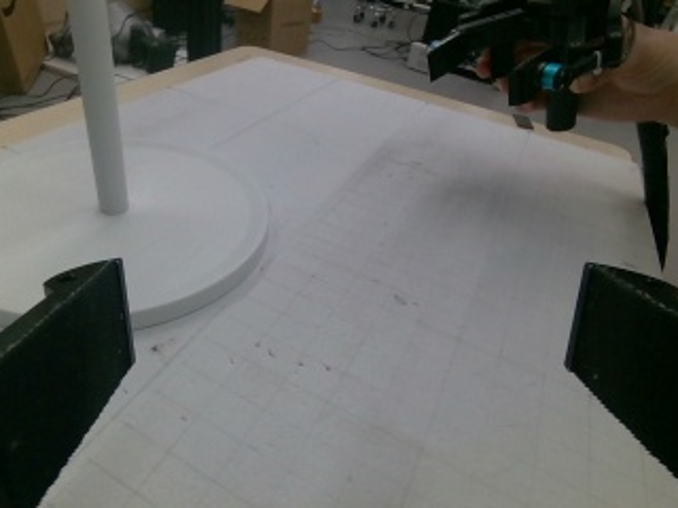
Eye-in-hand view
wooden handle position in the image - Not in this picture
